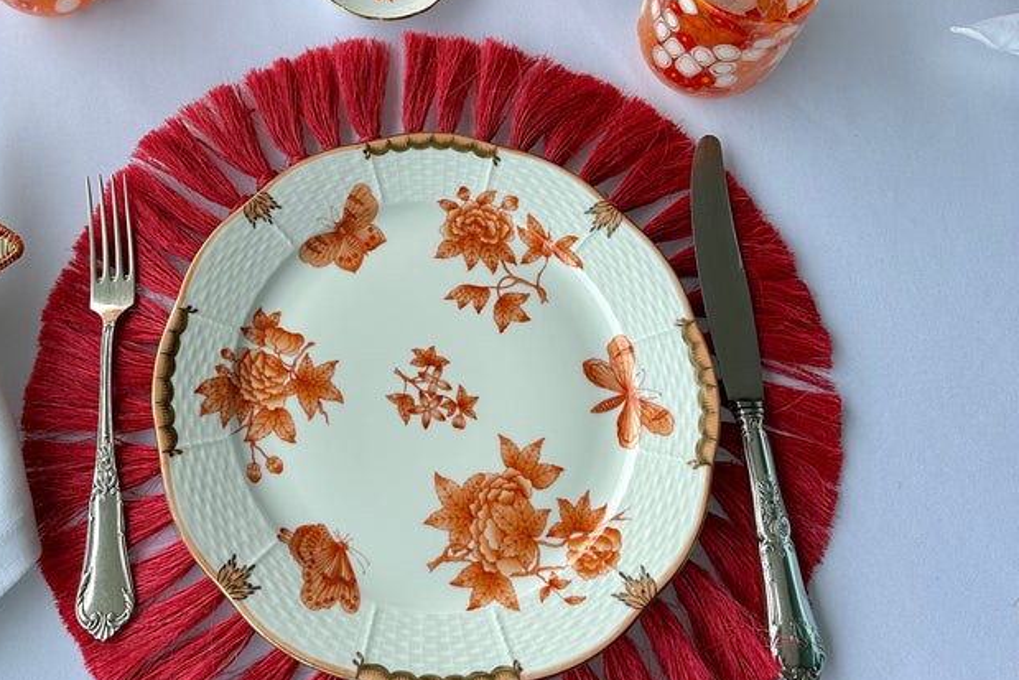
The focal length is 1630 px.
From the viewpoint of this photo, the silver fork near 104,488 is seven hundred twenty-five millimetres away.
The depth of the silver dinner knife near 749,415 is seven hundred thirty-six millimetres.
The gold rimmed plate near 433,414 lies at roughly seven hundred forty-six millimetres from the camera.
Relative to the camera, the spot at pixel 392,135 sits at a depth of eight hundred five millimetres.
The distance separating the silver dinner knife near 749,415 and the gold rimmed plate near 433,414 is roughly one hundred forty-three millimetres.
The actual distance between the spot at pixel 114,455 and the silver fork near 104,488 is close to sixteen millimetres.
